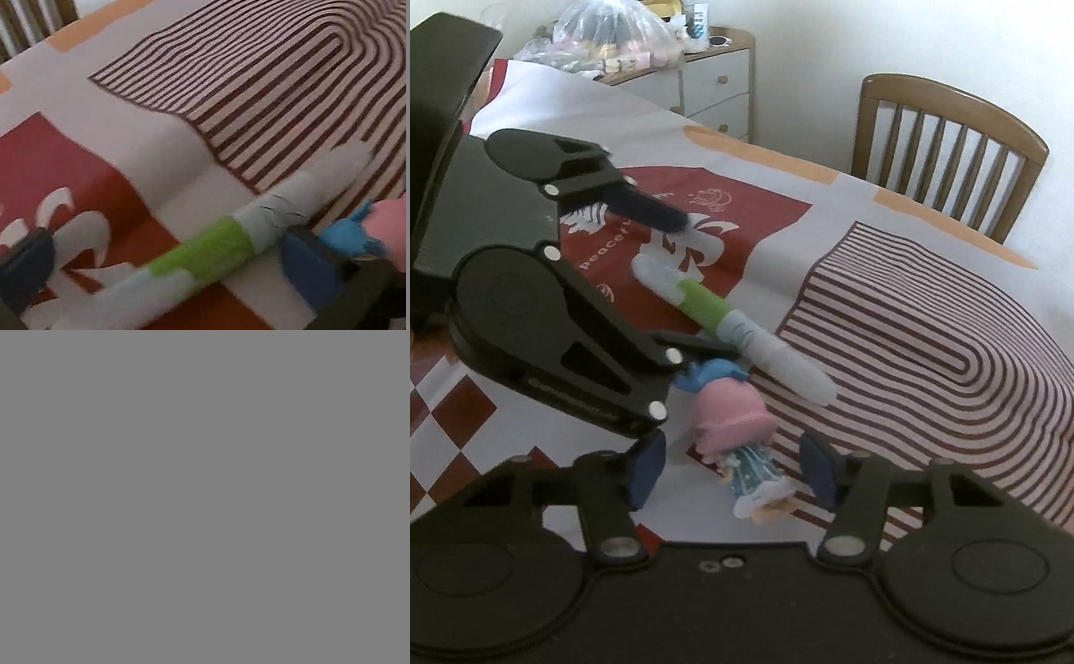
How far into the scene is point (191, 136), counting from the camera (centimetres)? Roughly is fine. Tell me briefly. Looks like 19 cm.
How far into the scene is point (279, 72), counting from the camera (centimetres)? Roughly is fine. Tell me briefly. Looks like 22 cm.
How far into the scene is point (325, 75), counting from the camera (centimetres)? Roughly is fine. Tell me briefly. Looks like 22 cm.
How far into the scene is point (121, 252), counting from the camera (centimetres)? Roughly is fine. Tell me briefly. Looks like 17 cm.
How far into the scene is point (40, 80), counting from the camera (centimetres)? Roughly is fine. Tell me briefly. Looks like 26 cm.
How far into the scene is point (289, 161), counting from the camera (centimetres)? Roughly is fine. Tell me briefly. Looks like 19 cm.
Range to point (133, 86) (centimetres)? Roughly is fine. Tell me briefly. Point (133, 86) sits about 24 cm away.
